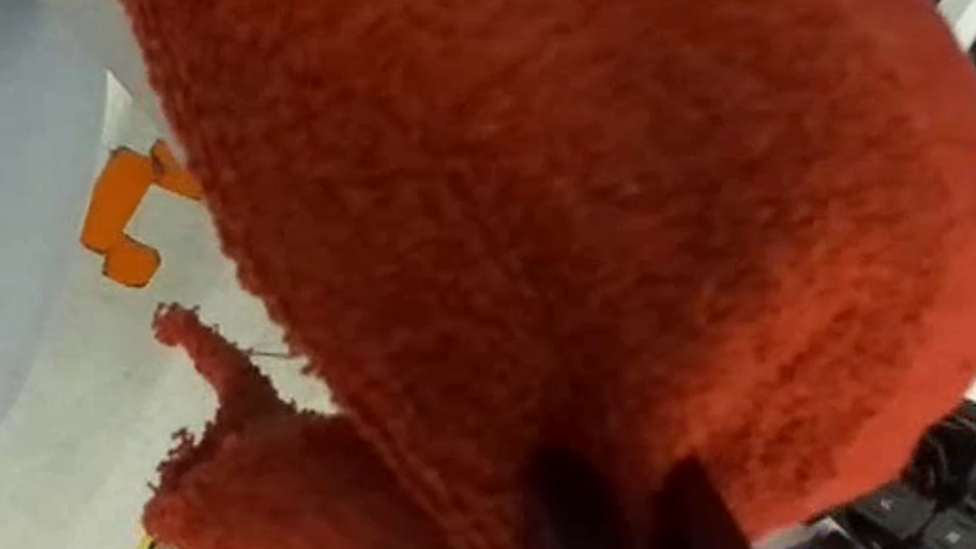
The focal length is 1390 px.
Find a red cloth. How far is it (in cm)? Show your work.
Pixel: (578, 101)
Endpoints: (189, 156), (946, 33)
Apparent size = sqrt((946 - 189)^2 + (156 - 33)^2) = 767 px
Real size: about 9.8 cm
Depth = focal length * real size / apparent size = 1390 * 9.8 / 767 = 17.8 cm
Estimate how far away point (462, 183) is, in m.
0.173
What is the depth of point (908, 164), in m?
0.164
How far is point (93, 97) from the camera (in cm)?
83.1
